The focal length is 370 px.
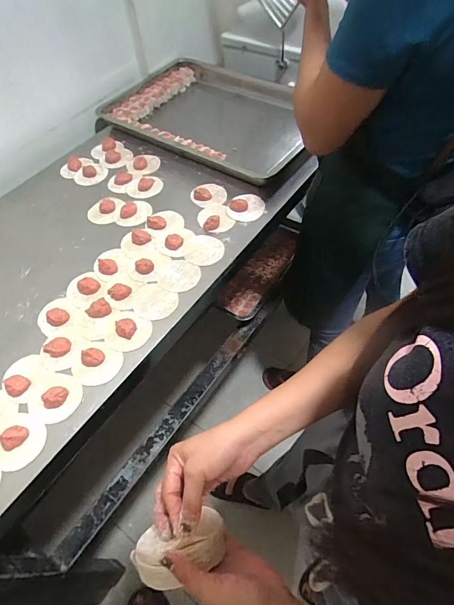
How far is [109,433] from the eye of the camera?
4.318ft

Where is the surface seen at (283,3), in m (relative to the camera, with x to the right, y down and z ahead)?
(0.158, -0.830, 1.025)

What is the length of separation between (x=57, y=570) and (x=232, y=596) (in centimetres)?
62.2

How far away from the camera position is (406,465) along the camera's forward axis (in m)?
0.203

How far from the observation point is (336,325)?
103.2 centimetres

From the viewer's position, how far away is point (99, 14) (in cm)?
101.6

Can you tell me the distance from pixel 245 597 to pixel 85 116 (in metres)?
1.129

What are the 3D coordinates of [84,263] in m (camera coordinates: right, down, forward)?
(-0.290, -0.080, 0.753)

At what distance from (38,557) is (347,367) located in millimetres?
755

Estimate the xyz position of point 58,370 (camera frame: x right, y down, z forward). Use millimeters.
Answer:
(-282, 114, 618)

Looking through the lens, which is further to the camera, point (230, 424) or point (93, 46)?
point (93, 46)

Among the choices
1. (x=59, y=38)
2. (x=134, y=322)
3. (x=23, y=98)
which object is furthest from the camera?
(x=23, y=98)

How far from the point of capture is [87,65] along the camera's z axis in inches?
47.03

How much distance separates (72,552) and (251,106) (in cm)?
125.5

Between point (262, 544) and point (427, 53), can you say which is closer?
point (427, 53)

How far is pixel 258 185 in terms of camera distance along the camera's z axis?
82.4cm

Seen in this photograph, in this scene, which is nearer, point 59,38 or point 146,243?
point 146,243

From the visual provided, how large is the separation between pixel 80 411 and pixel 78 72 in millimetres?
1139

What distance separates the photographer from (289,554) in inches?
44.17

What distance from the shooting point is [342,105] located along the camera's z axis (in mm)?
582

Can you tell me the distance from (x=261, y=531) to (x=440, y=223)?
1.163 m

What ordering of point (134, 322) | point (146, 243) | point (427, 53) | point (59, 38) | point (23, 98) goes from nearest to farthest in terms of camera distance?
1. point (427, 53)
2. point (134, 322)
3. point (146, 243)
4. point (59, 38)
5. point (23, 98)

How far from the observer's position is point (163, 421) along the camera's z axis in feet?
3.032
